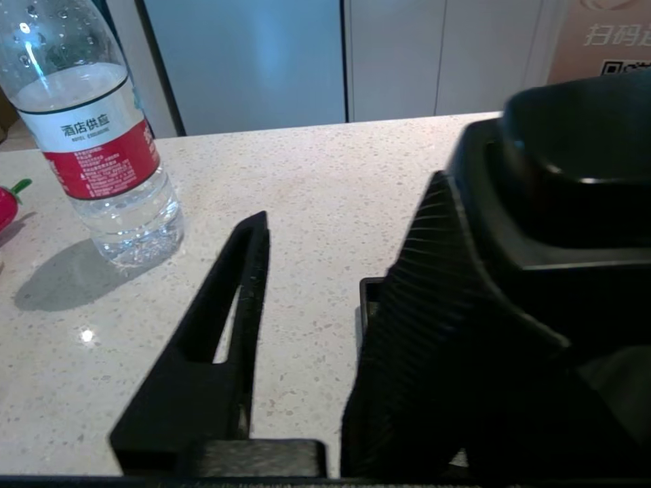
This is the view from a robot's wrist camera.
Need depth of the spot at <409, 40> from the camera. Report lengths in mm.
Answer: 1544 mm.
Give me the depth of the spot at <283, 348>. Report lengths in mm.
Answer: 249 mm.
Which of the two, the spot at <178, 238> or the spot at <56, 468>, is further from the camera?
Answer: The spot at <178, 238>.
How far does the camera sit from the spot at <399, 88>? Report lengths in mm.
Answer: 1661 mm.
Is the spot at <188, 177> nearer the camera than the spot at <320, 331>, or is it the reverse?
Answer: The spot at <320, 331>.
